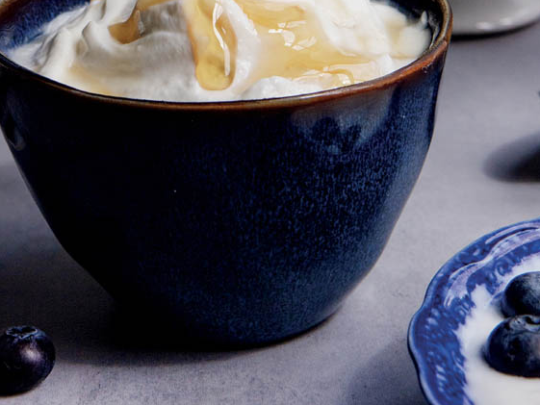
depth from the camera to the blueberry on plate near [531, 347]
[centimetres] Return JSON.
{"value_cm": 35.2}

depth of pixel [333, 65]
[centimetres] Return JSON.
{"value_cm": 38.3}

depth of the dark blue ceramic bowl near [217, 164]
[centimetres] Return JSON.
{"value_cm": 36.8}

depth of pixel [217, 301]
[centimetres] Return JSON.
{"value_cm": 38.6}

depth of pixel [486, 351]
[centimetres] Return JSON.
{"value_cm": 35.9}

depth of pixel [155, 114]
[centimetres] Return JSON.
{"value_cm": 36.5}

